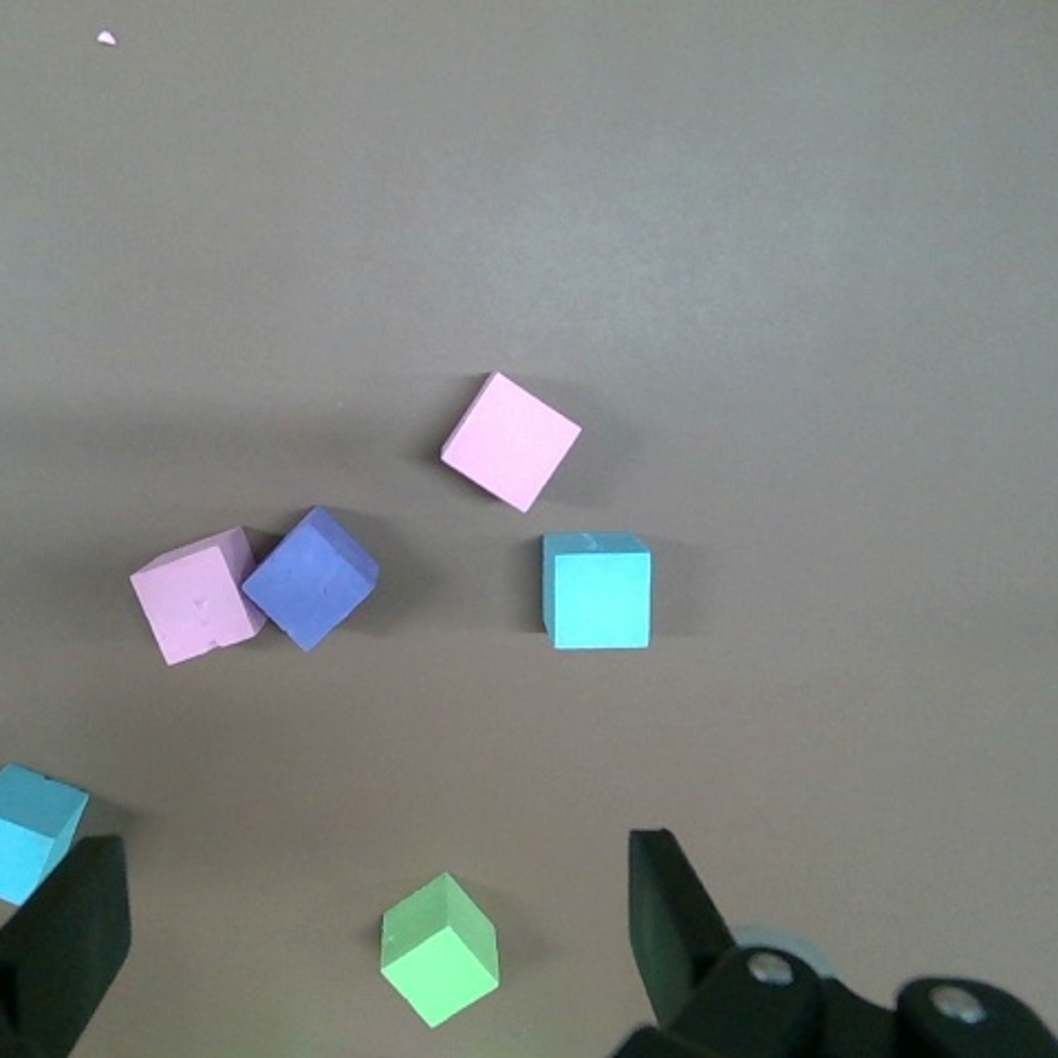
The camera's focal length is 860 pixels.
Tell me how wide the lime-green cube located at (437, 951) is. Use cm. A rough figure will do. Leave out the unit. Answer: 8
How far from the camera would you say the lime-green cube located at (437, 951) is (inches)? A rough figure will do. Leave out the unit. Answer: 23
